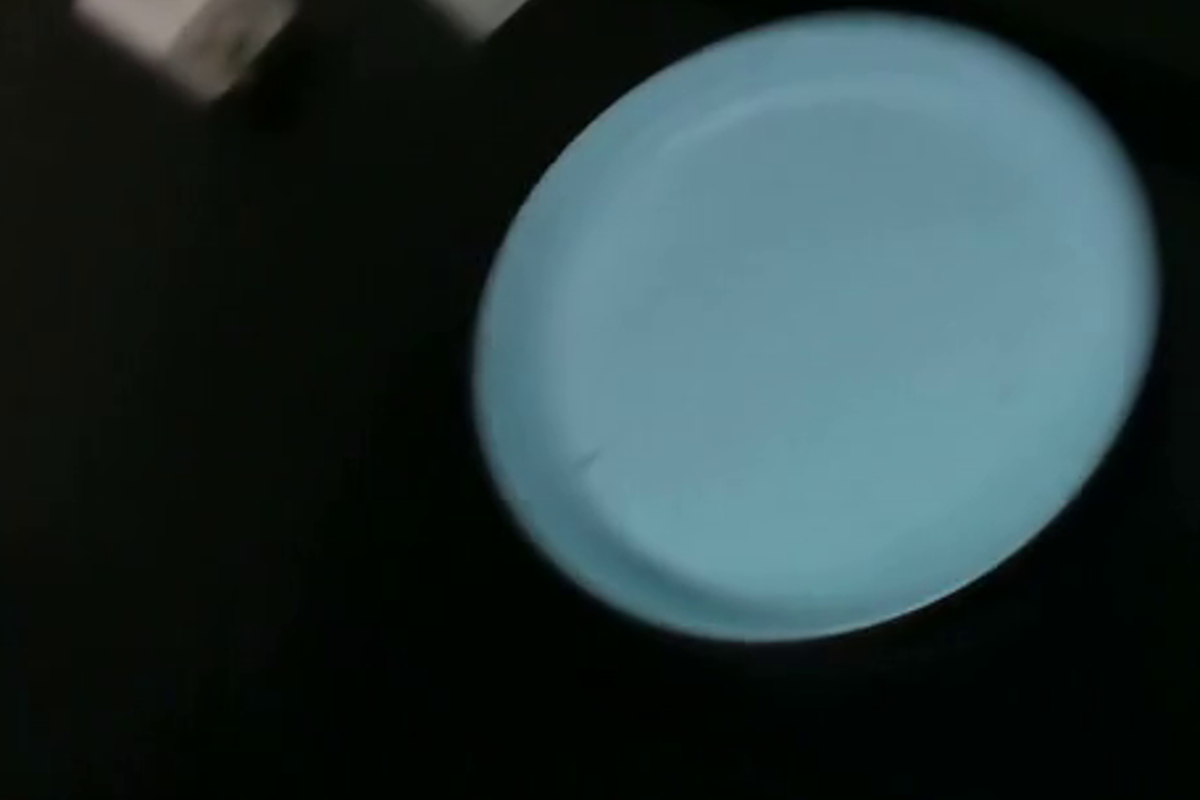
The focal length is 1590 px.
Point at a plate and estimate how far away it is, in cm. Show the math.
Position in the image: (817, 317)
Edge pixels: (568, 575), (1062, 82)
Size in pixels = sqrt((1062 - 568)**2 + (575 - 82)**2) = 698 px
Physical size ~ 19.2 cm
Distance from the camera = focal length * physical size / size in pixels = 1590 * 19.2 / 698 = 43.7 cm
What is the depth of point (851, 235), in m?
0.448
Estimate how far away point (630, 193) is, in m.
0.470
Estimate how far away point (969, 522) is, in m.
0.408
